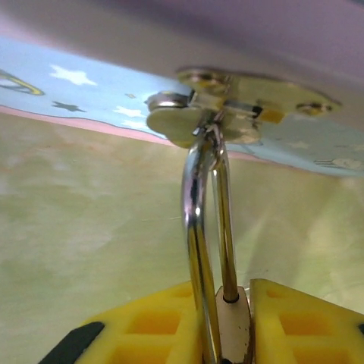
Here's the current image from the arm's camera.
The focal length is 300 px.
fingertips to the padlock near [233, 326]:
20 millimeters.
